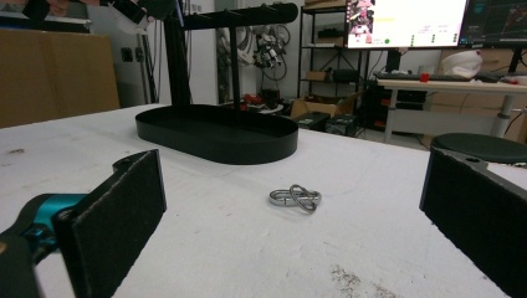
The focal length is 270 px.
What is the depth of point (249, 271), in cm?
17.9
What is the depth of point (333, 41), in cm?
313.9
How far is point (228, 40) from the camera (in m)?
2.917
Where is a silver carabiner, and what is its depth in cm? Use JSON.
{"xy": [297, 196], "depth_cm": 25.9}
